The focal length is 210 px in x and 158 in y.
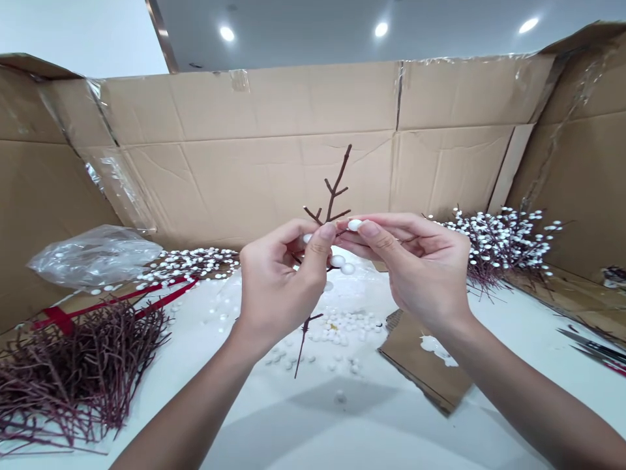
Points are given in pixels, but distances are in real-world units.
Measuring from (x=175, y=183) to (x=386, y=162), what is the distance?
0.590 m

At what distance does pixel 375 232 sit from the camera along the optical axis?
14.4 centimetres

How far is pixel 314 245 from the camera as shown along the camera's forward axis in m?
0.145

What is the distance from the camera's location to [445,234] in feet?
0.466

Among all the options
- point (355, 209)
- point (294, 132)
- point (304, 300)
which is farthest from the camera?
point (355, 209)

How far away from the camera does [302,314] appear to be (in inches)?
5.31

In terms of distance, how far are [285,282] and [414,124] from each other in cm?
63.5

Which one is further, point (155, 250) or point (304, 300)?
point (155, 250)

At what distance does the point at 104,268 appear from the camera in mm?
501

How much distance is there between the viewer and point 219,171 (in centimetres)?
58.2

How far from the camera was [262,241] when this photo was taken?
135 millimetres

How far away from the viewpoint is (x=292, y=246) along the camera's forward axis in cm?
17.2

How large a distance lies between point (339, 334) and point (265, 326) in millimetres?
284

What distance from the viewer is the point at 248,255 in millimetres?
130

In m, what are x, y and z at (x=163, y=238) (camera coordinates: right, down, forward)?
(-0.490, 0.014, 0.711)

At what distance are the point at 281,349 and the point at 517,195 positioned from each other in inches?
31.20

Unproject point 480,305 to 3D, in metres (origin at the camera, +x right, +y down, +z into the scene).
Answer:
(0.330, 0.185, 0.405)

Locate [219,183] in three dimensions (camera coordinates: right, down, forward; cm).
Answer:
(-26.3, -19.4, 60.2)

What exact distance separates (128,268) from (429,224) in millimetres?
690

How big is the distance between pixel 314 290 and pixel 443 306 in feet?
0.278

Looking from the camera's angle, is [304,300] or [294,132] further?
[294,132]

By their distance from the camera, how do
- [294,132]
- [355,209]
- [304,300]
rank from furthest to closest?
[355,209] > [294,132] > [304,300]
